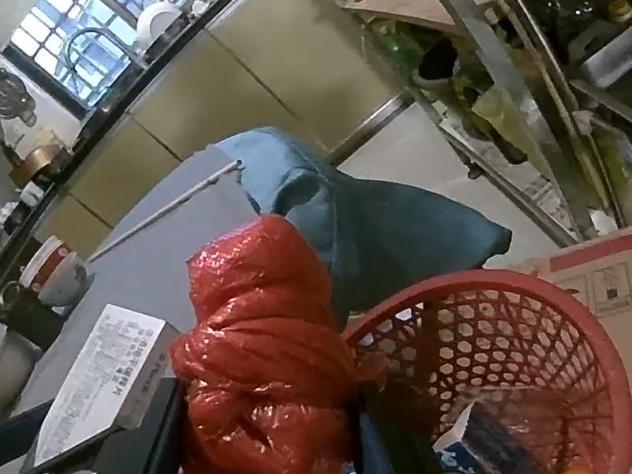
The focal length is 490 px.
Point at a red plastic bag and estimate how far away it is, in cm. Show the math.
Position in the image: (263, 363)
Opposite edges: (187, 386), (354, 387)
Size in the image = √((354 − 187)² + (387 − 386)²) = 167 px
Real size ≈ 3.7 cm
Depth = focal length × real size / size in the image = 490 × 3.7 / 167 = 10.9 cm
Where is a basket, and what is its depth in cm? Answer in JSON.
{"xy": [510, 341], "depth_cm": 30.1}
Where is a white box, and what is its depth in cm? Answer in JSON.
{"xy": [119, 367], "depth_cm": 20.5}
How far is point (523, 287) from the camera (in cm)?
25.5
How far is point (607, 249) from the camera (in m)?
0.352
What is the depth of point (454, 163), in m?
1.290
